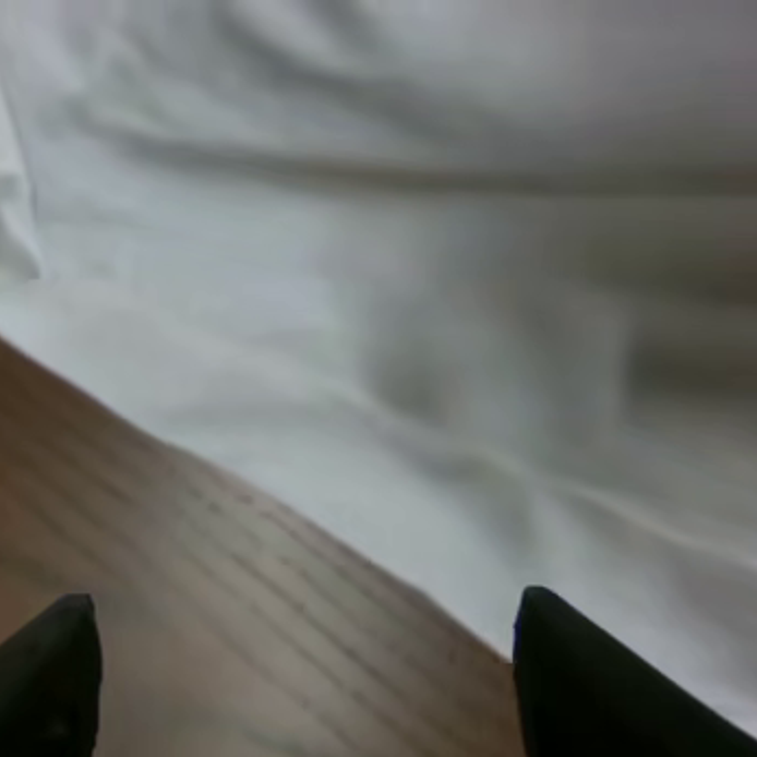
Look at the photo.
Counting only the direction the gripper points, the white cloth at x=635, y=402 is ahead of the jaw tips by 60 millimeters.
To face the white cloth at x=635, y=402 head-on, the hand should translate 69 millimeters right and 8 millimeters up.
